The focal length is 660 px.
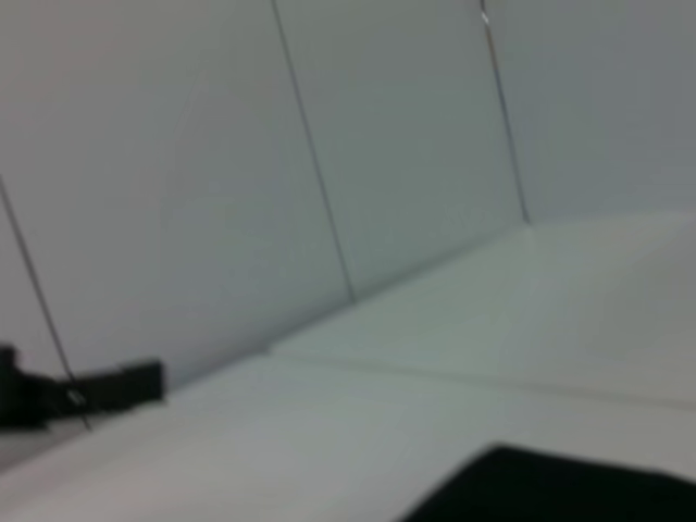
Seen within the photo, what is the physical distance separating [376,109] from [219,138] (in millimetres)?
266

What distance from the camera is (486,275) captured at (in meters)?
1.056

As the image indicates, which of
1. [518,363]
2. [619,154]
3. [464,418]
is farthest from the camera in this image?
[619,154]

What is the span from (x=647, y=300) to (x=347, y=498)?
427 millimetres

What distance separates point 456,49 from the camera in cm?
110.7

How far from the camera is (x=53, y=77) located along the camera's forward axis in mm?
757

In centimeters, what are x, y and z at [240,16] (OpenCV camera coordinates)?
(-15.2, -32.9, 88.9)

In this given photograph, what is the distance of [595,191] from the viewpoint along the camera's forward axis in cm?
108.1

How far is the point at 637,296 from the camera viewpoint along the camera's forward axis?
74.2 centimetres

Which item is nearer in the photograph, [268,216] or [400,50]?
[268,216]

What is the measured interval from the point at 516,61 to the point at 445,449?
81.7cm

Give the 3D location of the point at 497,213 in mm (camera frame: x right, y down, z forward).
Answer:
(250, -85, 1151)

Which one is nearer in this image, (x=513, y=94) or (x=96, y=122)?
(x=96, y=122)

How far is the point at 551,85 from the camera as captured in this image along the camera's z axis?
1.082 m

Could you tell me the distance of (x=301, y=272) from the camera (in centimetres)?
93.0

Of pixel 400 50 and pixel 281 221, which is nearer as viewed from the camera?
pixel 281 221

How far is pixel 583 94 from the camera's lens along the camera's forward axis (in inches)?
41.16

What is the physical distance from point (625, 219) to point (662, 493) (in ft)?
2.498

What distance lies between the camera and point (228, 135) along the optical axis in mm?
873

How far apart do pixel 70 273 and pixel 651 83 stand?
82.5cm

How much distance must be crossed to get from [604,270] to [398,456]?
1.662 feet

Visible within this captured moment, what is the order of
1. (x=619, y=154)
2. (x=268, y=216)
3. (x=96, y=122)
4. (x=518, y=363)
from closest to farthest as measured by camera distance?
(x=518, y=363), (x=96, y=122), (x=268, y=216), (x=619, y=154)

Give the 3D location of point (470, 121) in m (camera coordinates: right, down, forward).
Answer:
(0.197, -0.240, 1.121)
